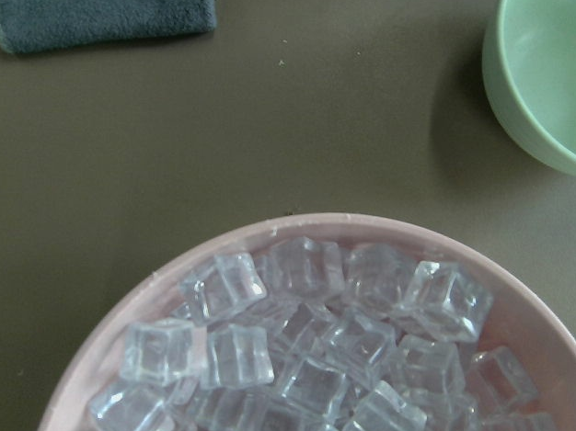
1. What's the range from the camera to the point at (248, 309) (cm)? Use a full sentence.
The depth of the point at (248, 309) is 17.4 centimetres.
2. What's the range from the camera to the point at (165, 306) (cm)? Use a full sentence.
The depth of the point at (165, 306) is 15.7 centimetres.
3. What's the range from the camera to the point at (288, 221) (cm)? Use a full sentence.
The depth of the point at (288, 221) is 15.0 centimetres.
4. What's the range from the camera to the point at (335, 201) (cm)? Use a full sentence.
The depth of the point at (335, 201) is 24.6 centimetres.
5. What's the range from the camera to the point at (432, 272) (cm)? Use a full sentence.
The depth of the point at (432, 272) is 15.7 centimetres.
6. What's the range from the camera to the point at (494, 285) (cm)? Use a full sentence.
The depth of the point at (494, 285) is 14.5 centimetres.
